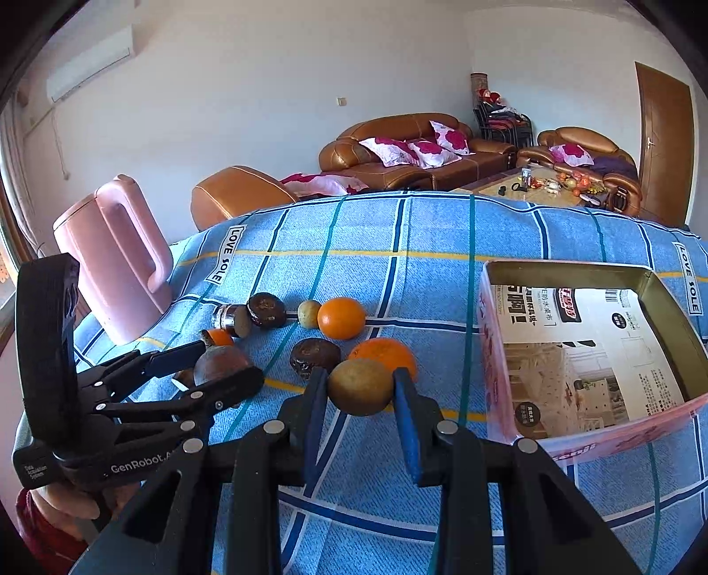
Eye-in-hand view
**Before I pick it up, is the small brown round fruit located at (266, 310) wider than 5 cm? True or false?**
False.

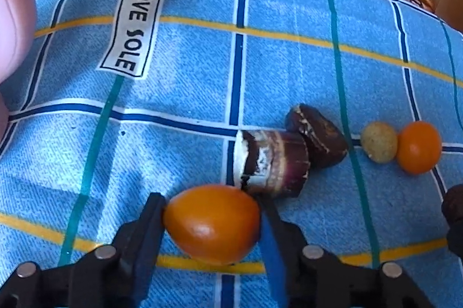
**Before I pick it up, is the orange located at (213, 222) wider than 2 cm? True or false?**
True.

